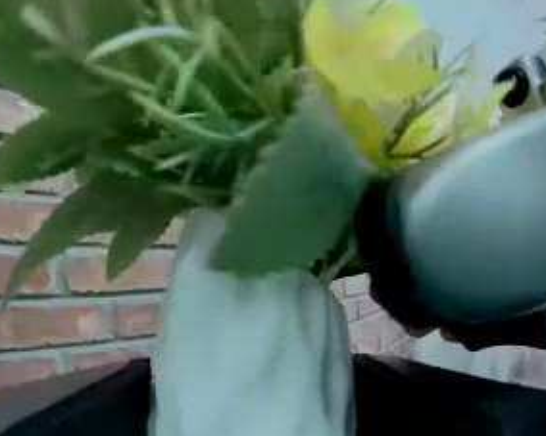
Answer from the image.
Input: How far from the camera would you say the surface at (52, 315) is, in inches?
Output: 10.7 in
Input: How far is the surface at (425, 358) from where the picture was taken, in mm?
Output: 948 mm
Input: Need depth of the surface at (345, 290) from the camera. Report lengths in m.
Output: 0.647 m
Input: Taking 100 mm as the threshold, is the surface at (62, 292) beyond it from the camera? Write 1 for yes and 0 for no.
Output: 1
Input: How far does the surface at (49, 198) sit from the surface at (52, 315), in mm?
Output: 136 mm
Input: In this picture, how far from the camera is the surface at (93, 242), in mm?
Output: 311 mm
